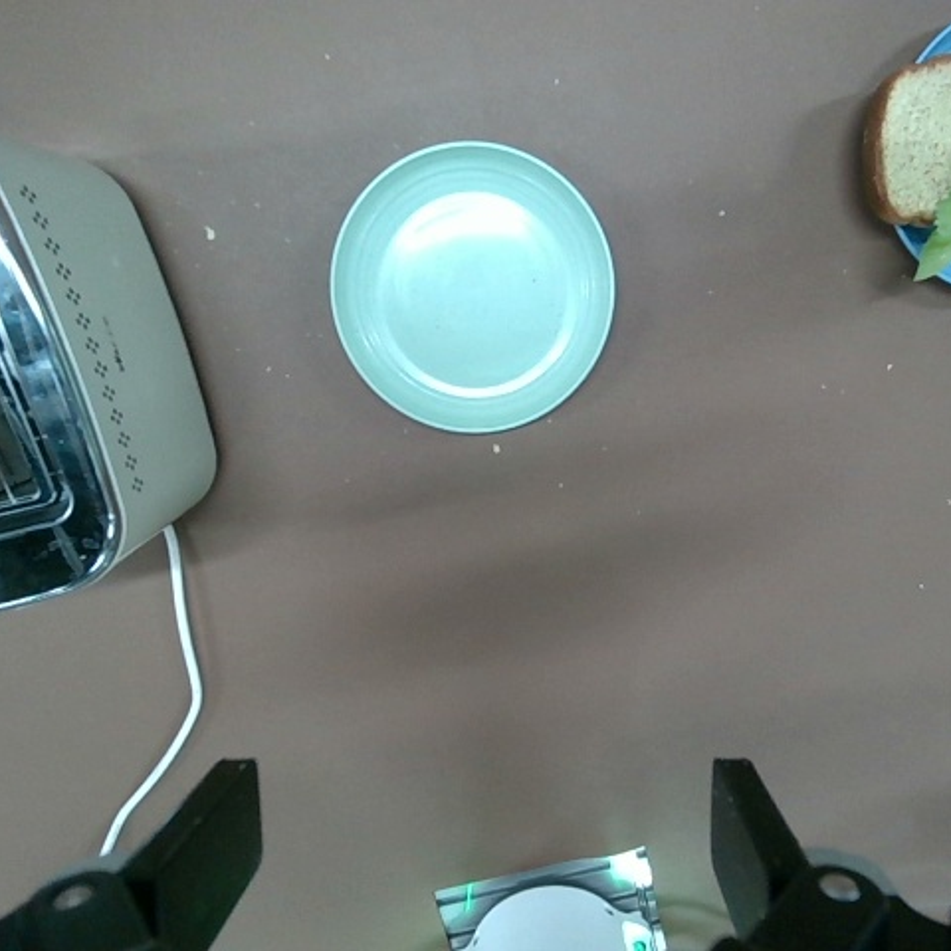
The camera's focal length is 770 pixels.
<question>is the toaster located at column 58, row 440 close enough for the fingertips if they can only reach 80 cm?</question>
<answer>Yes.</answer>
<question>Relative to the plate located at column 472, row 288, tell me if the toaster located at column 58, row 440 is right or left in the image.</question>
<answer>Left.</answer>
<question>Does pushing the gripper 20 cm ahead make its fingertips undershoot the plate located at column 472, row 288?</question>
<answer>Yes.</answer>
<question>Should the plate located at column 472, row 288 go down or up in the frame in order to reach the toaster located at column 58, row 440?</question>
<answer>Down.</answer>
